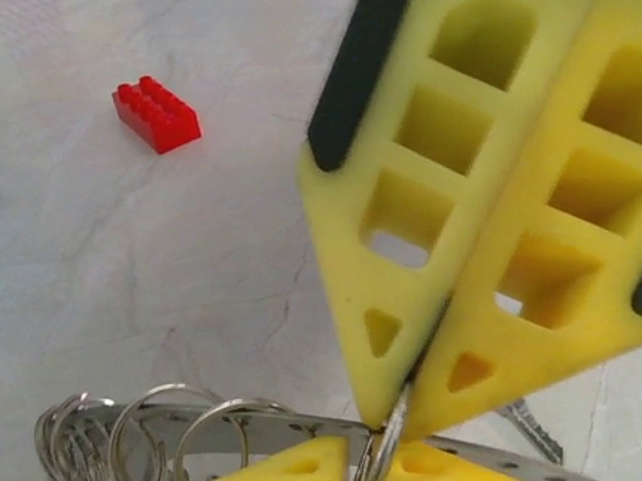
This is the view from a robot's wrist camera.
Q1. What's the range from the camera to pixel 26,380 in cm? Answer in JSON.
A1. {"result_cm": 26.2}

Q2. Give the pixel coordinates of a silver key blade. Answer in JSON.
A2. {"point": [536, 428]}

